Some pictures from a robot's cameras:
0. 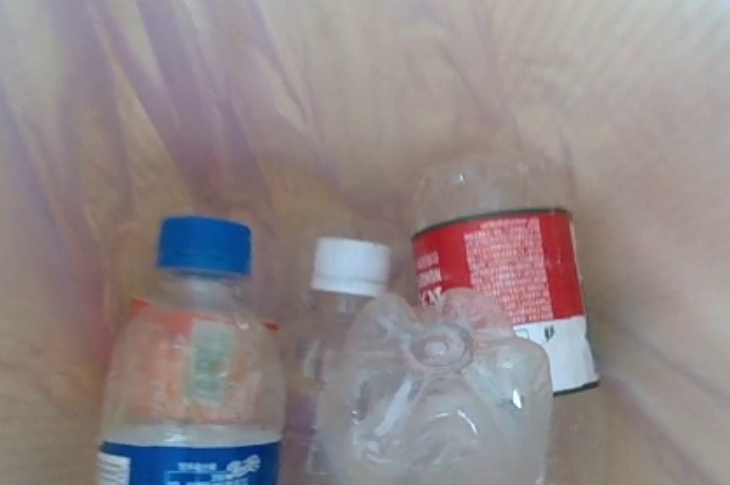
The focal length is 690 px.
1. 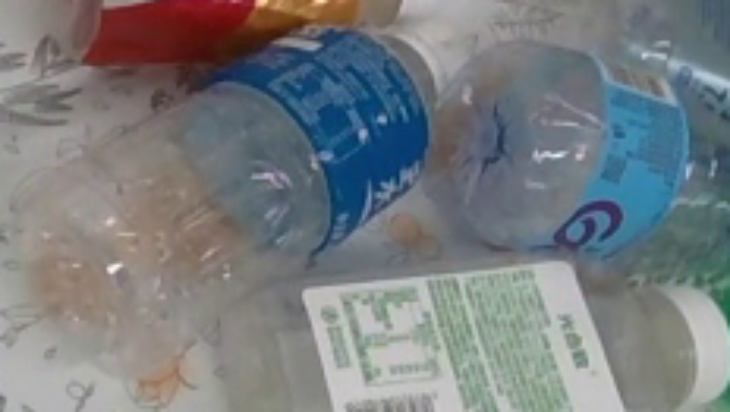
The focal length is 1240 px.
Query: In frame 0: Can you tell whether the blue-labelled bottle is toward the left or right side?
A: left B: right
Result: A: left
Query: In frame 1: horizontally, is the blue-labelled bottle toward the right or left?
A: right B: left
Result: B: left
